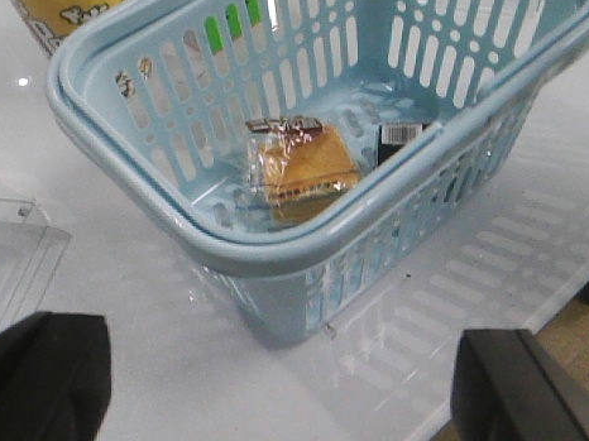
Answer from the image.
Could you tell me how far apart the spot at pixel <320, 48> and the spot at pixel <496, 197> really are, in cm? The vector from the spot at pixel <320, 48> to the spot at pixel <496, 197> has a length of 19.8 cm.
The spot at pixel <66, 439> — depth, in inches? From the lens, the spot at pixel <66, 439> is about 3.4 in away.
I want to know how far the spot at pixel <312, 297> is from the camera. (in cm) The depth of the spot at pixel <312, 297> is 39.3 cm.
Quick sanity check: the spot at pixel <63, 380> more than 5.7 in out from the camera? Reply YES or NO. NO
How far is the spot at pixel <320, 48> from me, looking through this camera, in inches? From where the picture was taken, the spot at pixel <320, 48> is about 21.4 in away.
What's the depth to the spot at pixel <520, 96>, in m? The z-distance from the camera to the spot at pixel <520, 96> is 0.338 m.
